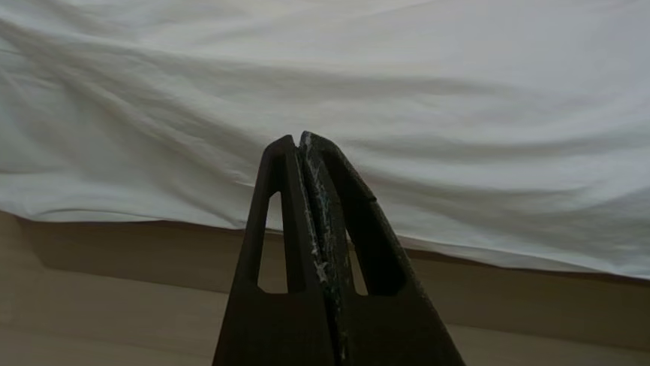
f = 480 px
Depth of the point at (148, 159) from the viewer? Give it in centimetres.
approx. 61.7 centimetres
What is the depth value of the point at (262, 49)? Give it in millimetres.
approx. 466 millimetres
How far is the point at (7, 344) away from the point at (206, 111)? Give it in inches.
approx. 27.5 inches
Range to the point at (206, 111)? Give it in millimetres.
approx. 472 millimetres
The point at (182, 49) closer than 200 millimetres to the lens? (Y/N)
N
